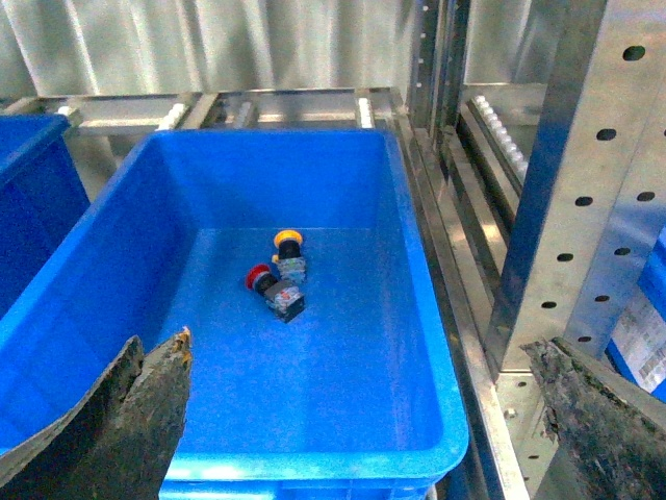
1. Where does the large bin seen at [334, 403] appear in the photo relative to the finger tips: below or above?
below
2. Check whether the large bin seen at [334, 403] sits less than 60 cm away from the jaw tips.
yep
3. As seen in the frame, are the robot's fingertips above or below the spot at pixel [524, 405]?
above
